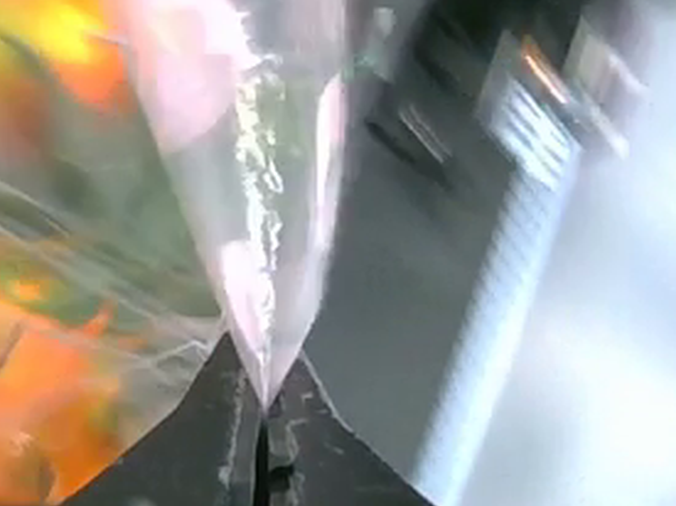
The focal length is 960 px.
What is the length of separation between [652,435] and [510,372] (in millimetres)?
102

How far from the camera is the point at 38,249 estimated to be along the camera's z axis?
38.3 centimetres

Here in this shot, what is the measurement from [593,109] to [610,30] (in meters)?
0.05

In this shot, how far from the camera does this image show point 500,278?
1.649 ft

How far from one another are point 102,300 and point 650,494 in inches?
12.59

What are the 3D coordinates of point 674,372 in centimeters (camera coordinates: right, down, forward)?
(19.0, 6.7, 55.4)

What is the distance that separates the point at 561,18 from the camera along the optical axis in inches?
17.67

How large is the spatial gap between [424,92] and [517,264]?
0.338 feet

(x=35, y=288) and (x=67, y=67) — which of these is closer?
(x=35, y=288)

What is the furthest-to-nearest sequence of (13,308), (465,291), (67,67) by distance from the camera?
(465,291), (67,67), (13,308)

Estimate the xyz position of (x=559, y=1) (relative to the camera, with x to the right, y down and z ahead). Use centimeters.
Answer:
(9.8, -11.3, 43.1)

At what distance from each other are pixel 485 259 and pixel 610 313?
90 mm

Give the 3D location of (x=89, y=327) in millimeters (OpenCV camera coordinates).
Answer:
(-100, 30, 383)

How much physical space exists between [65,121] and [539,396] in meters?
0.28

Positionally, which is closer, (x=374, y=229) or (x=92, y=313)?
(x=92, y=313)

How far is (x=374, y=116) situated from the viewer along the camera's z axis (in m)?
0.47

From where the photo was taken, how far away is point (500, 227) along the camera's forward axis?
507mm

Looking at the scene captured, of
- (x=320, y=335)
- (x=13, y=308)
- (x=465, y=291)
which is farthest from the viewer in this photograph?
(x=465, y=291)

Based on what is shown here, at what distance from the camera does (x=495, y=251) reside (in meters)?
0.50

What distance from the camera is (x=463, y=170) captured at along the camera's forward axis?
1.637 ft

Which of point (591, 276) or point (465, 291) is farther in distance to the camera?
point (591, 276)

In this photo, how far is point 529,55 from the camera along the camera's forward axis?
1.711 feet

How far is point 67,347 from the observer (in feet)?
1.24
